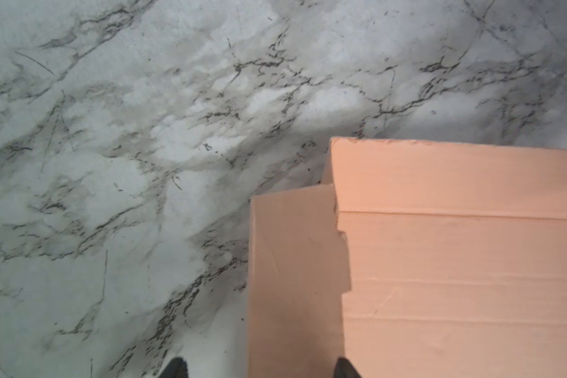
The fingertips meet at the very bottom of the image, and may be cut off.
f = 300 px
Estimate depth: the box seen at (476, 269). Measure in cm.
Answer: Looks like 15.1 cm.
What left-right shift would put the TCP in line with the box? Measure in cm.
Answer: Looks like 11.2 cm to the right.
